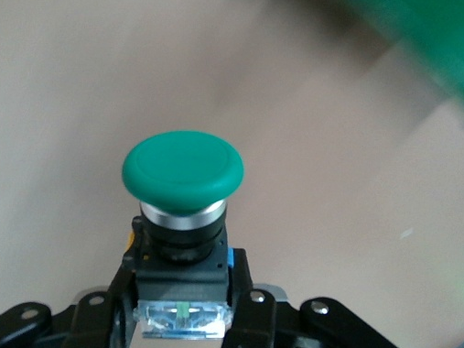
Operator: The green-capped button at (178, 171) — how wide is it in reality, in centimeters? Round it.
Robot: Best guess: 4 cm.
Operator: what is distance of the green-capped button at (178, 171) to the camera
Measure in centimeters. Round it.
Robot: Its depth is about 10 cm.
